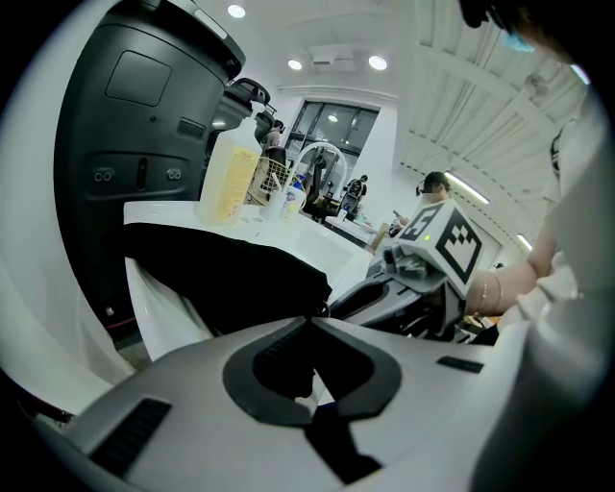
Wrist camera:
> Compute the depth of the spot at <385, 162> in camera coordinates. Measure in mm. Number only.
3591
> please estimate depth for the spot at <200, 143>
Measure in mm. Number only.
393
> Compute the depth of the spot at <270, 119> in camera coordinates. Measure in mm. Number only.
848
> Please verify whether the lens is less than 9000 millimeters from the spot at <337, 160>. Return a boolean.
True
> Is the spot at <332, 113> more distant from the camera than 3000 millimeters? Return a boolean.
True
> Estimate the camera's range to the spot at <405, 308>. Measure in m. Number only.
0.104
